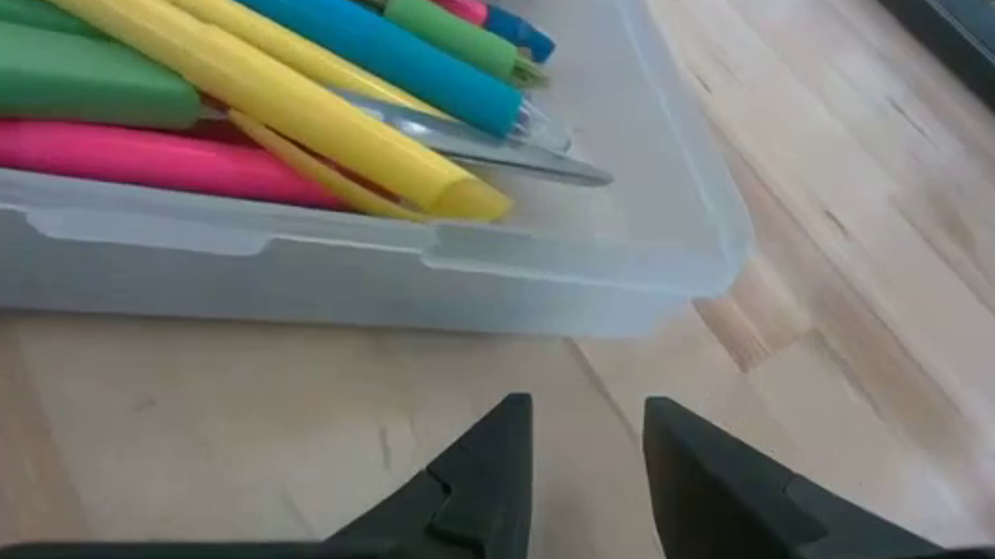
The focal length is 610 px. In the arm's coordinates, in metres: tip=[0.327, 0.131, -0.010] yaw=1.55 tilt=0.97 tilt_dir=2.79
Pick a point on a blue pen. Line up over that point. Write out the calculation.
Blue pen: at (372, 57)
Where the gripper would land: (559, 439)
Error right in the picture ≈ -0.049 m
Error up in the picture ≈ 0.063 m
Picture right, in the arm's axes = (cos(yaw), sin(yaw)) = (cos(1.55), sin(1.55)) = (0.021, 1.000)
Picture up, in the arm's axes = (-sin(yaw), cos(yaw)) = (-1.000, 0.021)
Move = error right × picture right + error up × picture up = -0.049 × (0.021, 1.000) + 0.063 × (-1.000, 0.021) = (-0.064, -0.048) m
New position = tip + move = (0.327, 0.131) + (-0.064, -0.048) = (0.263, 0.083) m
Length of the move = √((-0.064)² + (-0.048)²) = 0.080 m
Lined up already (within 0.02 m)? 0.080 ≥ 0.02, so no
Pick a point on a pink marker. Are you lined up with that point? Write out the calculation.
Pink marker: at (137, 154)
Where the gripper would land: (559, 439)
Error right in the picture ≈ -0.081 m
Error up in the picture ≈ 0.029 m
Picture right, in the arm's axes = (cos(yaw), sin(yaw)) = (cos(1.55), sin(1.55)) = (0.021, 1.000)
Picture up, in the arm's axes = (-sin(yaw), cos(yaw)) = (-1.000, 0.021)
Move = error right × picture right + error up × picture up = -0.081 × (0.021, 1.000) + 0.029 × (-1.000, 0.021) = (-0.031, -0.080) m
New position = tip + move = (0.327, 0.131) + (-0.031, -0.080) = (0.296, 0.051) m
Length of the move = √((-0.031)² + (-0.080)²) = 0.086 m
Lined up (within 0.02 m)? 0.086 ≥ 0.02, so no
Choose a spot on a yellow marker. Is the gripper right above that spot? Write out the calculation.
Yellow marker: at (288, 85)
Where the gripper would land: (559, 439)
Error right in the picture ≈ -0.062 m
Error up in the picture ≈ 0.044 m
Picture right, in the arm's axes = (cos(yaw), sin(yaw)) = (cos(1.55), sin(1.55)) = (0.021, 1.000)
Picture up, in the arm's axes = (-sin(yaw), cos(yaw)) = (-1.000, 0.021)
Move = error right × picture right + error up × picture up = -0.062 × (0.021, 1.000) + 0.044 × (-1.000, 0.021) = (-0.045, -0.061) m
New position = tip + move = (0.327, 0.131) + (-0.045, -0.061) = (0.282, 0.070) m
Length of the move = √((-0.045)² + (-0.061)²) = 0.076 m
Lined up (within 0.02 m)? 0.076 ≥ 0.02, so no
